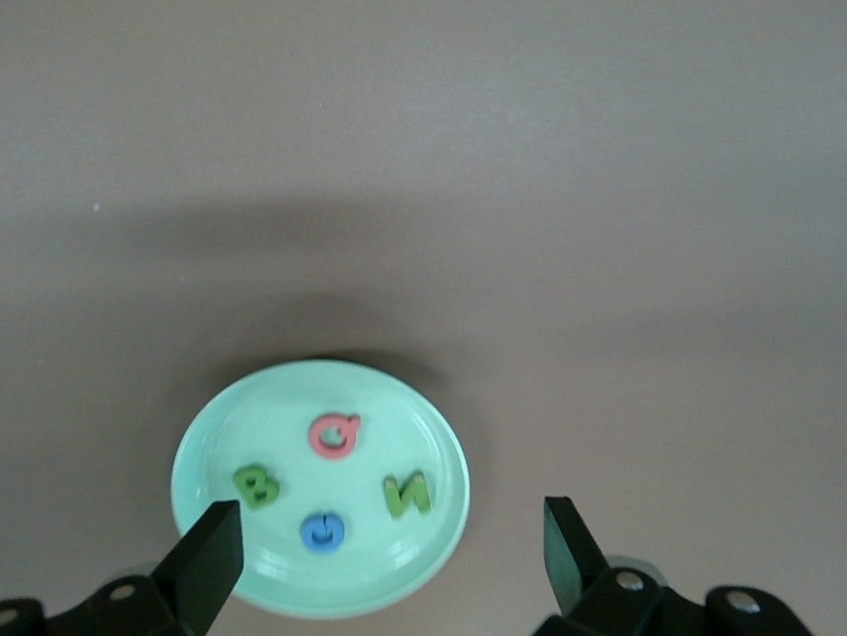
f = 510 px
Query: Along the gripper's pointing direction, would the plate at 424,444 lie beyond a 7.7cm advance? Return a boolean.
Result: True
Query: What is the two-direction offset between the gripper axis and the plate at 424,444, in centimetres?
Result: Right: 1.1cm; down: 5.0cm.
